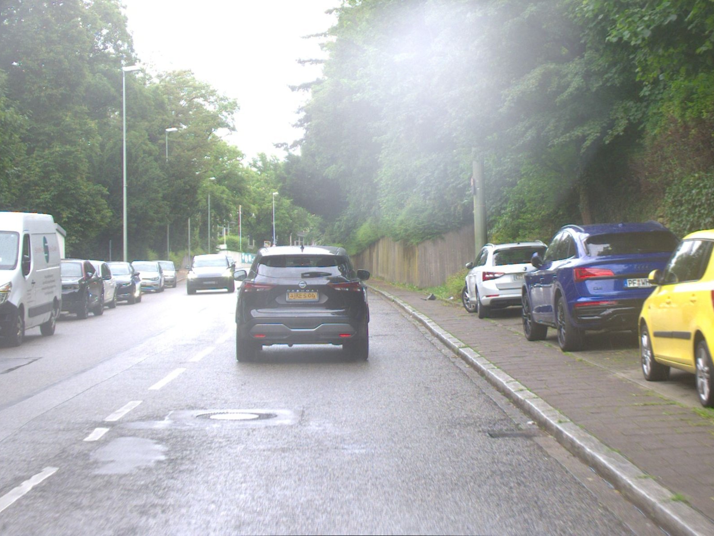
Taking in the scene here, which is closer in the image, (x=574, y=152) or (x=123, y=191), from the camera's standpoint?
(x=574, y=152)

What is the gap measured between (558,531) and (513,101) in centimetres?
2501

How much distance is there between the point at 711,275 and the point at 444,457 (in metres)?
2.90

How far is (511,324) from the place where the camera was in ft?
95.1

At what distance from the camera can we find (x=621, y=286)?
19190 millimetres

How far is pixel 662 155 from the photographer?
29881mm

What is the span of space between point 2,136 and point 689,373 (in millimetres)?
28047

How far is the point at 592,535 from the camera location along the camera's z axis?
8.22 m

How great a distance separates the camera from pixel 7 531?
8240 millimetres

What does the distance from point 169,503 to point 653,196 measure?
25833 millimetres

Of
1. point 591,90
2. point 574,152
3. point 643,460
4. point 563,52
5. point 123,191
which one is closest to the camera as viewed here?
point 643,460

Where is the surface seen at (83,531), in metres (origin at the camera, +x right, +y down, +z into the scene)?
(-1.44, 1.38, 8.08)

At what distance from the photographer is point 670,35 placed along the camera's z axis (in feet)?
67.0

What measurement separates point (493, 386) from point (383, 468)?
6.83m

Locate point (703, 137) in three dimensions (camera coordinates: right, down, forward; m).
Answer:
(5.80, -2.17, 25.63)

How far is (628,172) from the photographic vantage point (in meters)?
34.4

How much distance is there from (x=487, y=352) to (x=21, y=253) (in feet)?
35.8

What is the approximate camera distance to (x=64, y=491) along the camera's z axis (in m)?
9.87

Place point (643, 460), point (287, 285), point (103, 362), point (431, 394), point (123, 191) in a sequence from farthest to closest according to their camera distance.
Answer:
point (123, 191) > point (103, 362) > point (287, 285) > point (431, 394) > point (643, 460)

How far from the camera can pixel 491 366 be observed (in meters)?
19.0

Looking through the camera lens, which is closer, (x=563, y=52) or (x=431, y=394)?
(x=431, y=394)

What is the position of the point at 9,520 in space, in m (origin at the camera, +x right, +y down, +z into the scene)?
(-1.95, 1.40, 8.59)
